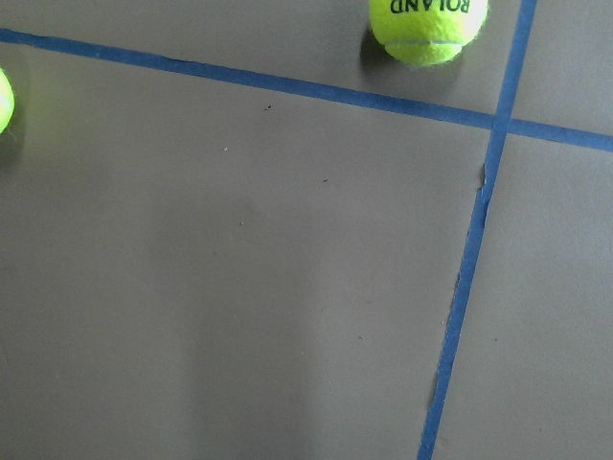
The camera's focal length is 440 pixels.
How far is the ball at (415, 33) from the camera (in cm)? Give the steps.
True size ≈ 6.0 cm
Opposite edges: (374, 33), (477, 33)
Size in pixels = 477 - 374 = 103 px
Distance = focal length · true size / size in pixels = 440 · 6.0 / 103 = 25.6 cm
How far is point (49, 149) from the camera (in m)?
0.33
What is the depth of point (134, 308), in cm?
33.4
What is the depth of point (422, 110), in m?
0.31
